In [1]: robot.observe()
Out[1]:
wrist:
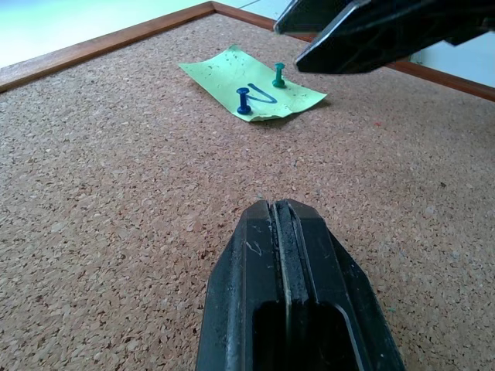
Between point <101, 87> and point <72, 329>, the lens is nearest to point <72, 329>.
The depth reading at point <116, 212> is 11.0 cm.
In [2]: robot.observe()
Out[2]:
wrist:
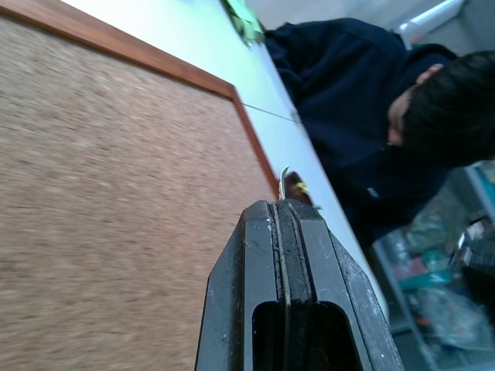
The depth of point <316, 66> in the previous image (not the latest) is 13.5 cm.
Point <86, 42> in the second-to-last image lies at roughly 19.7 cm from the camera.
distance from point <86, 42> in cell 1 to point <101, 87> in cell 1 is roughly 5.7 cm
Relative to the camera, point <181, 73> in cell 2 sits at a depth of 20.4 cm.
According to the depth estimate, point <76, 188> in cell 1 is 11.6 cm from the camera.
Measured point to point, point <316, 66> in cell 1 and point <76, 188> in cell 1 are 11.2 cm apart.
